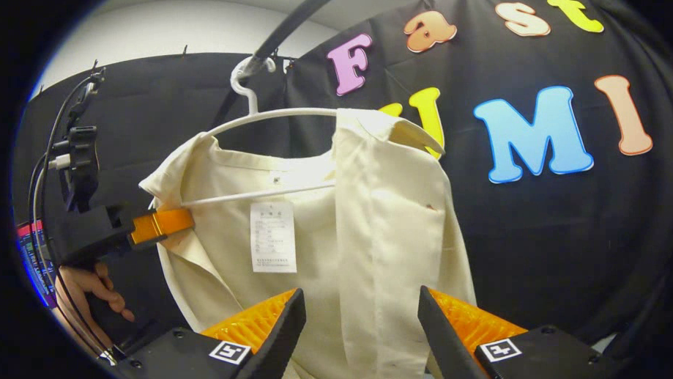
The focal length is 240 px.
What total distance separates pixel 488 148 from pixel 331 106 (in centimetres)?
75.4

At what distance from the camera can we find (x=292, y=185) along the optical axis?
0.274 meters

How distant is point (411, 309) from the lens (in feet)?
0.672

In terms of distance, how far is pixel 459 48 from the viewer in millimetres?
621

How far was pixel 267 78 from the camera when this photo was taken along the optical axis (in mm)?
1162

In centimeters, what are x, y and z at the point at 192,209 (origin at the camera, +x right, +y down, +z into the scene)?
(-18.1, 2.7, 25.1)

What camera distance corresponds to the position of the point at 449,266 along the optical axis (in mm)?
201

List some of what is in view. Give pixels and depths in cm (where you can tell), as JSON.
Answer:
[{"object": "cream fabric shirt", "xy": [359, 232], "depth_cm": 22.7}, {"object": "white wire hanger", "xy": [272, 116]}]

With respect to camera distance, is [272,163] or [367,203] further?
[272,163]

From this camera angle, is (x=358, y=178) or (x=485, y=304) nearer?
(x=358, y=178)

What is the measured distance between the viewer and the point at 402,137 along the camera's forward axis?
208 millimetres

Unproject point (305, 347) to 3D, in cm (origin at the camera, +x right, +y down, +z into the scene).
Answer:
(-5.8, 28.1, 28.8)

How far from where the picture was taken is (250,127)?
1.183m

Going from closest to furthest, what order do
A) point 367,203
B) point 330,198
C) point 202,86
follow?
point 367,203, point 330,198, point 202,86

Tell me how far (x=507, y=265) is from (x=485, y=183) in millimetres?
346

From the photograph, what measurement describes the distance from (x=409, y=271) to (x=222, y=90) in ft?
4.344

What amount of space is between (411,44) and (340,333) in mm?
1064

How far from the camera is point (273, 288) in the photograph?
0.262 m
